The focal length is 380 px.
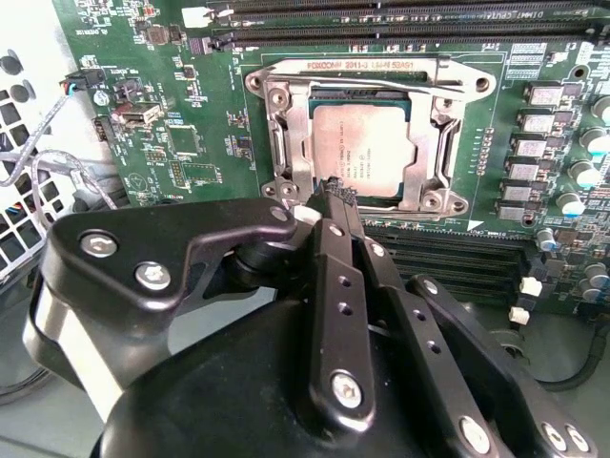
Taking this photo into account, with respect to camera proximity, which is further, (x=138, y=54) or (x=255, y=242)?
(x=138, y=54)

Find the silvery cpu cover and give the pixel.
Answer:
(431,134)

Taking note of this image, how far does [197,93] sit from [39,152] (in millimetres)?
133

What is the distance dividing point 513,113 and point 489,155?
1.9cm

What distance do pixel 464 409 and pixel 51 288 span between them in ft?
0.261

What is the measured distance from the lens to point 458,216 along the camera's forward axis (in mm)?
181

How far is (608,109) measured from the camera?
133mm

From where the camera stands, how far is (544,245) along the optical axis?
169 millimetres

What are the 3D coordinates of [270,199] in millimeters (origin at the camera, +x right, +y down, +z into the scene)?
(-11, -9, 120)

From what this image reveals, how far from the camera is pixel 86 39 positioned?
0.178 meters

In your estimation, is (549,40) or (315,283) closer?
(315,283)

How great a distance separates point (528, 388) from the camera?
0.286 ft

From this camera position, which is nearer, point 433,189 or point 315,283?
point 315,283

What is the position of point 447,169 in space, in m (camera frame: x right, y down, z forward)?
(0.062, -0.025, 0.164)

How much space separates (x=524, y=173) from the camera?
15.4cm

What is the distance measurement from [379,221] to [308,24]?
0.321 feet

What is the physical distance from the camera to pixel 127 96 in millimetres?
178

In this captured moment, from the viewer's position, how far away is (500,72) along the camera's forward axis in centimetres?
14.1
